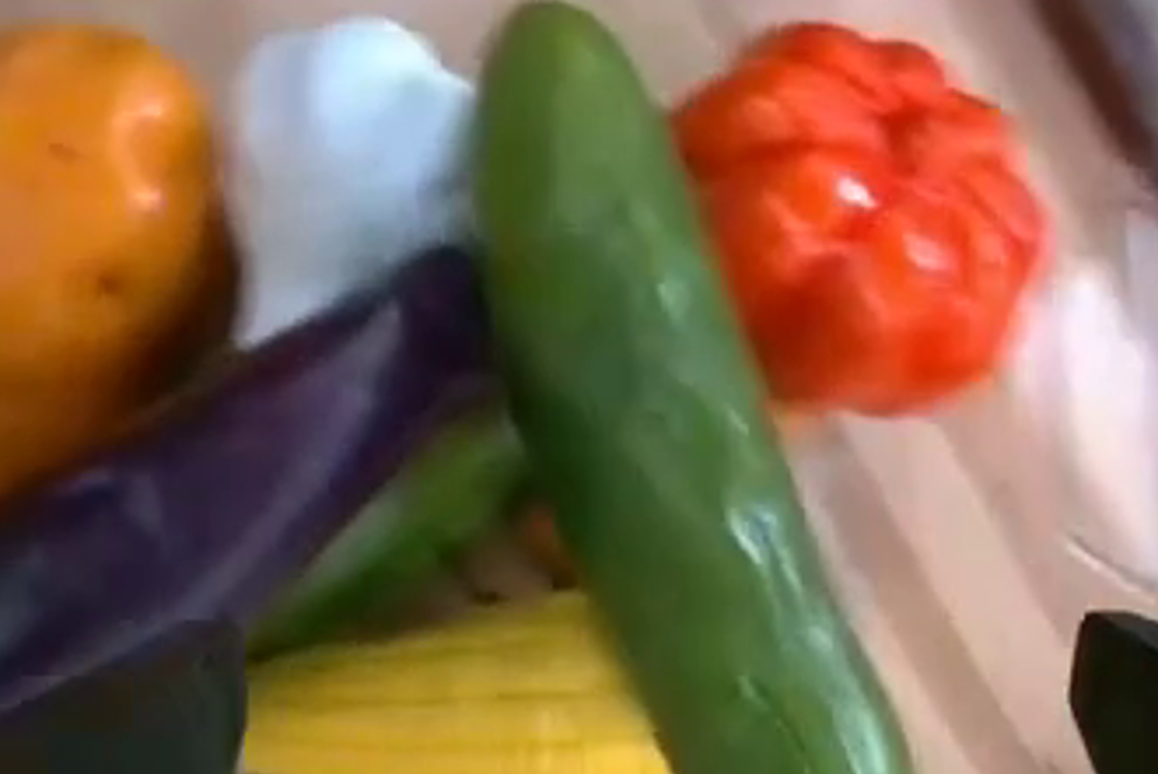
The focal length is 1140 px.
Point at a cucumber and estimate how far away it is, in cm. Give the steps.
Position in the image: (627, 365)
Opposite edges: (566, 533), (778, 451)
Span in pixels = sqrt((778 - 566)^2 + (533 - 451)^2) = 227 px
Real span: about 3.7 cm
Distance from the camera = focal length * real span / span in pixels = 1140 * 3.7 / 227 = 18.6 cm
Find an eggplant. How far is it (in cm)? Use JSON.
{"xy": [159, 541], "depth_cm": 17.6}
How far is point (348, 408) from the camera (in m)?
0.19
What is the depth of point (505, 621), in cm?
22.5
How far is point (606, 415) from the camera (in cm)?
18.0
